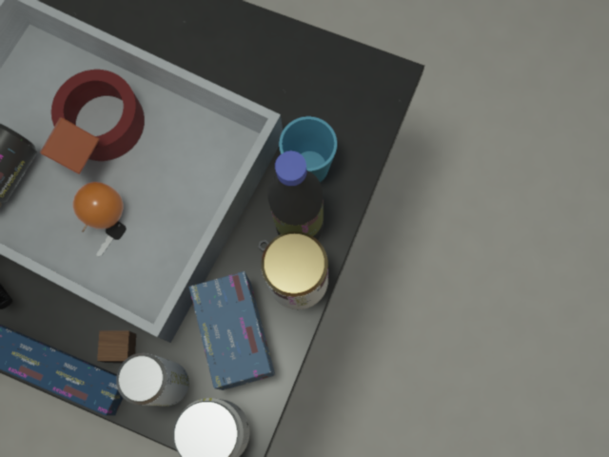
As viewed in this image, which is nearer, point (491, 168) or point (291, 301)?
point (291, 301)

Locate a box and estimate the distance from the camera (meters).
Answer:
(231, 331), 0.830 meters

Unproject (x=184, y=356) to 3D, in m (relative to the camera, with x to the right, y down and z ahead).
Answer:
(-0.147, 0.156, 0.899)

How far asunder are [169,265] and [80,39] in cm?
32.1

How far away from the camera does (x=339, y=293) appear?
153.7cm

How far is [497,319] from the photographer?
151.4cm

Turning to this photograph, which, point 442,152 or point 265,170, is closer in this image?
point 265,170

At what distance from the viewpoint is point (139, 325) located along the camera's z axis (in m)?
0.835

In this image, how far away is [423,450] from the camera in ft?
4.777

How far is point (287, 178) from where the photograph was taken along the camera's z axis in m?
0.708

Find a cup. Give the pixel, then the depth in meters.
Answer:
[310, 144], 0.935 meters

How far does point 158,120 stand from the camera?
972mm

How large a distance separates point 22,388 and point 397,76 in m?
1.027

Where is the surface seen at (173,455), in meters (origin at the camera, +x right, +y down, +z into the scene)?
(-0.261, 0.453, 1.469)

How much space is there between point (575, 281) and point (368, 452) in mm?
553

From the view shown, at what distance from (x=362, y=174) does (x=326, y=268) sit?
184 mm

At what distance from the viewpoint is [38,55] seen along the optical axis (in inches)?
39.40

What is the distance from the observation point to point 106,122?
0.974 m

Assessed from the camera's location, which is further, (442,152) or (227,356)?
(442,152)
